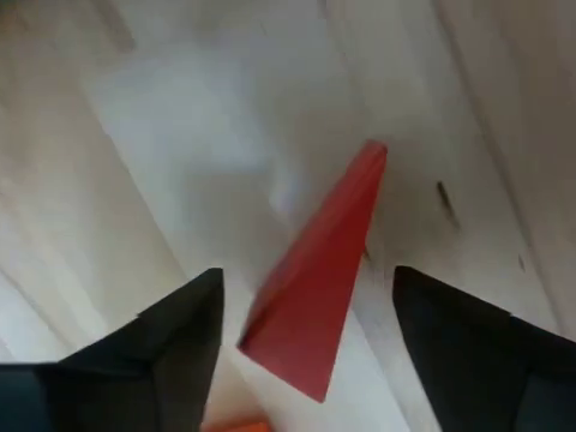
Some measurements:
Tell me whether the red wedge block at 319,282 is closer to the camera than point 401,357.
Yes.

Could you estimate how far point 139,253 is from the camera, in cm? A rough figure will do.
12 cm.

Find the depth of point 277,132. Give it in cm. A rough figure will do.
11 cm.

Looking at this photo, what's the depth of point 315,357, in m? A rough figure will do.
0.09 m.

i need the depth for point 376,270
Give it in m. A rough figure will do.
0.12 m.

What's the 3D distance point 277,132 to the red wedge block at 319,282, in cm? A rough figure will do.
5 cm.

